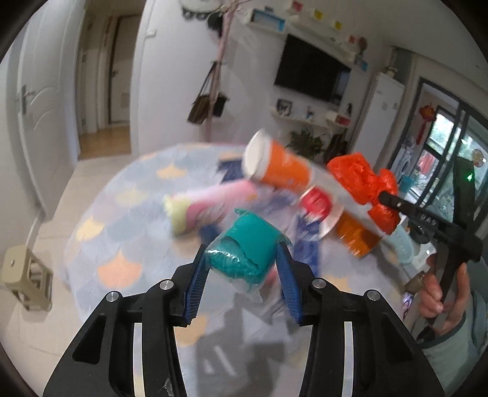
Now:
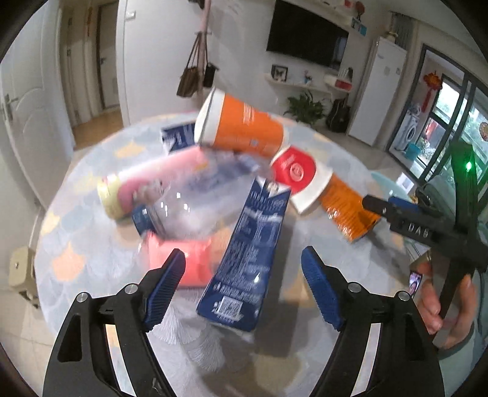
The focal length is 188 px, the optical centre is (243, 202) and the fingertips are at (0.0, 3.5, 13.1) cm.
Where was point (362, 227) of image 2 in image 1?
[366, 248]
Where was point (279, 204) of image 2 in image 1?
[315, 229]
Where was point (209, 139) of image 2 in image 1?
[260, 175]
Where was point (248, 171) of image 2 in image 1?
[288, 204]
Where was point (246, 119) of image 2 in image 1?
[286, 162]
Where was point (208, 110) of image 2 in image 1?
[262, 152]
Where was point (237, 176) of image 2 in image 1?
[281, 208]
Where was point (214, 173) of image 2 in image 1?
[266, 203]
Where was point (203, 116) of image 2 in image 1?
[253, 155]
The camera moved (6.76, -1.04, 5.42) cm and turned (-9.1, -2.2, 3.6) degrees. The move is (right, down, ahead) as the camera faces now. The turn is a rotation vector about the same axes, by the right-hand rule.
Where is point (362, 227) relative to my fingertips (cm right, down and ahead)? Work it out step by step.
Match in image 1: (366, 248)
Lens distortion: too large to triangulate
Depth by eye ≈ 20.9 cm
Right of the camera ≈ 15.5 cm
Down from the camera ≈ 3.3 cm
From the fingertips = (right, down, depth) - fingertips = (15.5, 3.3, 20.9) - (0.0, 3.5, 13.1) = (15.5, -0.2, 7.8) cm
Between the fingers? no
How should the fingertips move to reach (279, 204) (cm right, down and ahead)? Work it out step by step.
Match in image 1: (315, 229)
Lens distortion: too large to triangulate
Depth by eye ≈ 16.0 cm
Right of the camera = (x - centre x) * depth / focal length = (279 - 243) * 16.0 / 188 = 3.1 cm
Down from the camera = (y - centre y) * depth / focal length = (204 - 202) * 16.0 / 188 = 0.2 cm
From the fingertips = (right, down, depth) - fingertips = (3.1, 0.2, 16.0) - (0.0, 3.5, 13.1) = (3.1, -3.3, 2.9) cm
Between the fingers? no
